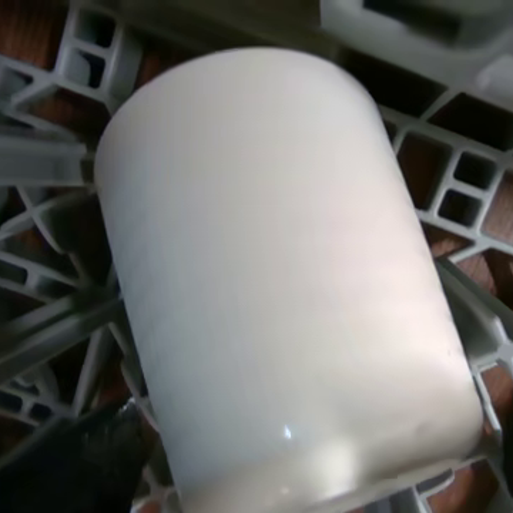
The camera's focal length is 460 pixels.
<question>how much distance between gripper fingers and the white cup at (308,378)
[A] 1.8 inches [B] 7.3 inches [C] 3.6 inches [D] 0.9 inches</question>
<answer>D</answer>
